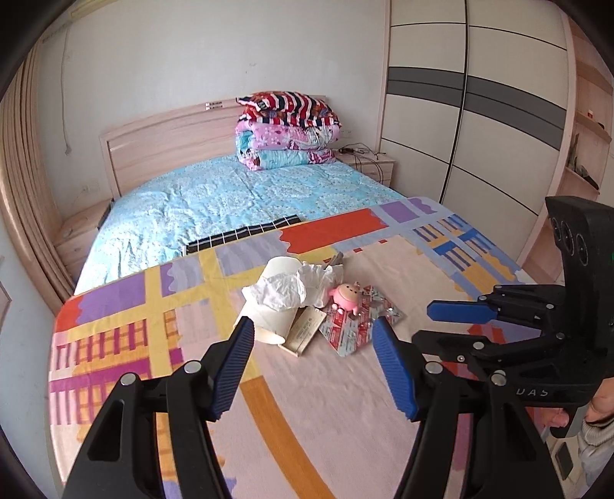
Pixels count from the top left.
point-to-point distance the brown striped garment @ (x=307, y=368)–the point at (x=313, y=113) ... no brown striped garment visible
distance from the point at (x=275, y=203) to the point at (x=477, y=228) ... 153.0 centimetres
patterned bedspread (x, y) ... (x=307, y=422)
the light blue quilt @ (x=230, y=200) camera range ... 101.9 centimetres
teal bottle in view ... no
